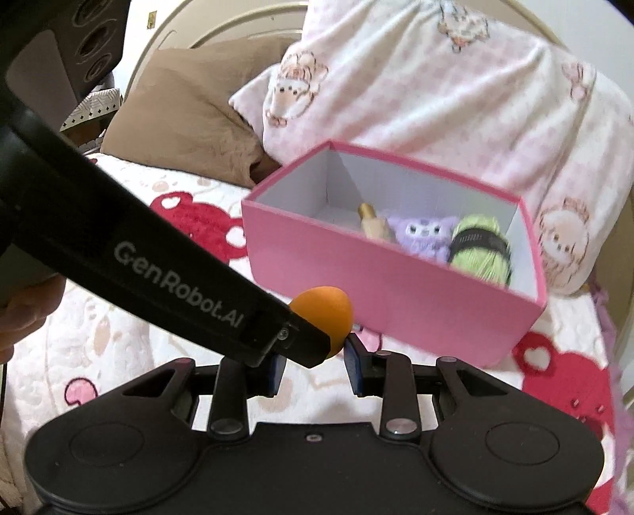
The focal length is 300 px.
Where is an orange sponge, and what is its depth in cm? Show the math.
Position in the image: (327, 306)
Opposite edges: (309, 289), (345, 337)
Size in pixels = sqrt((345 - 309)**2 + (337 - 289)**2) = 60 px
Physical size ~ 2.8 cm
Distance from the camera = focal length * physical size / size in pixels = 300 * 2.8 / 60 = 14.0 cm
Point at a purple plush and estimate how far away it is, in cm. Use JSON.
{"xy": [426, 238], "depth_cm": 35.3}
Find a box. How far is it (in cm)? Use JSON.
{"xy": [304, 237], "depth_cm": 25.8}
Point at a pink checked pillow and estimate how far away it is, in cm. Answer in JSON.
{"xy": [439, 82], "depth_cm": 33.3}
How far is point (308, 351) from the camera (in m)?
0.107
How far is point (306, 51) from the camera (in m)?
0.380
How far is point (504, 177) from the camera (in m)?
0.335
